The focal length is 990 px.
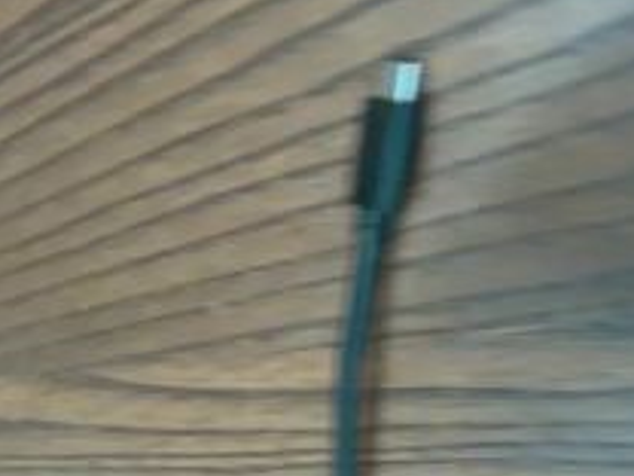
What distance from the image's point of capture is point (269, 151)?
0.204 m

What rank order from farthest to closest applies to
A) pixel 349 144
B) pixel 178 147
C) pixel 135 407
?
pixel 135 407, pixel 178 147, pixel 349 144

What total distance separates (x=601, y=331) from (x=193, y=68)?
0.097m

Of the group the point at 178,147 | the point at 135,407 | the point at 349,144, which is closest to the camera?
the point at 349,144

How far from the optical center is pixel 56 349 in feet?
0.828

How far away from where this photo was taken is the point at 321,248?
0.669ft

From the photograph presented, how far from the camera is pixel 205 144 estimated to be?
0.692 feet

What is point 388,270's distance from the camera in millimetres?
198

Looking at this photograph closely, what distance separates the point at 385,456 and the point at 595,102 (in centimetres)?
8.7

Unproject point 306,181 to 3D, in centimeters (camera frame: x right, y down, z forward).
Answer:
(-0.2, -1.1, 20.1)

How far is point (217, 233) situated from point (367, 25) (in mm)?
57

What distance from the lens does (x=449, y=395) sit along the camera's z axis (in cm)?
19.9

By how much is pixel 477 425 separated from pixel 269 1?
9.3 centimetres

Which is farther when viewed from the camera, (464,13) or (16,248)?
(16,248)

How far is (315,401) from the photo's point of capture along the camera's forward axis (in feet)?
0.709

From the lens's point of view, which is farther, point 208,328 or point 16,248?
point 16,248

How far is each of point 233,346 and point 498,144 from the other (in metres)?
0.079

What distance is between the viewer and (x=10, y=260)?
0.824 feet

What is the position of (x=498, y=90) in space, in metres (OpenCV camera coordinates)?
(0.031, -0.026, 0.177)

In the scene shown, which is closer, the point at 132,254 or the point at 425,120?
the point at 425,120

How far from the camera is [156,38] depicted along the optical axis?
0.687 feet

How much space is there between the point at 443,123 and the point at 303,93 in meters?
0.029

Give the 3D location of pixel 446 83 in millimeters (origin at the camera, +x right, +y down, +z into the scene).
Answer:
(23, -27, 181)
